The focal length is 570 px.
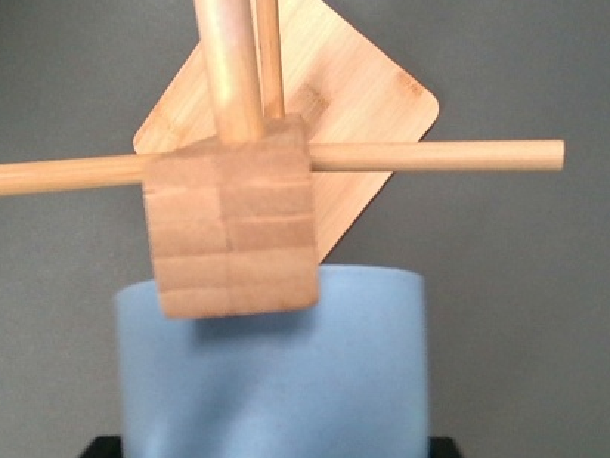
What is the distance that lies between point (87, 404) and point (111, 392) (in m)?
0.023

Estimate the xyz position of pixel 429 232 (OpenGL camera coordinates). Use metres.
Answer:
(0.095, -0.003, -0.442)

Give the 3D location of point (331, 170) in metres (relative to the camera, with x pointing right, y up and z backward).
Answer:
(0.007, 0.016, -0.156)

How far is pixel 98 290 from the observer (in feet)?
1.467

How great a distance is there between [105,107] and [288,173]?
0.371m

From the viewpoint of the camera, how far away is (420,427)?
130mm

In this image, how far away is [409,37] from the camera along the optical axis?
41.4 centimetres

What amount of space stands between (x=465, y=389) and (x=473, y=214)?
0.147 m

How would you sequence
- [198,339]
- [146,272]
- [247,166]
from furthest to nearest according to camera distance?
[146,272], [198,339], [247,166]

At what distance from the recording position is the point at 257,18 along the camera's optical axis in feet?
0.839

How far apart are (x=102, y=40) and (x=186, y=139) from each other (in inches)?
3.55

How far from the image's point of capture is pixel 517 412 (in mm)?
474

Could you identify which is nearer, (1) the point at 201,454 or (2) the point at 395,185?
(1) the point at 201,454

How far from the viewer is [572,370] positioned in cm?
46.6

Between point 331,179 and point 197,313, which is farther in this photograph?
point 331,179

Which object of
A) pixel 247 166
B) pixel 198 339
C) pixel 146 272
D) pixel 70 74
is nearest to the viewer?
pixel 247 166

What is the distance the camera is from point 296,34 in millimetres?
407

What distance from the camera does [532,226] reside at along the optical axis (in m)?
0.442

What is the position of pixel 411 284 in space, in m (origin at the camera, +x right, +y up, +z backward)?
(0.024, -0.013, -0.131)

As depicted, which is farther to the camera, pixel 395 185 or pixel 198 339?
pixel 395 185

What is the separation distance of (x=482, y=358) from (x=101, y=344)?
1.019 ft

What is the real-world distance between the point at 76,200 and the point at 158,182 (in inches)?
14.94

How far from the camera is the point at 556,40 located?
0.415 m
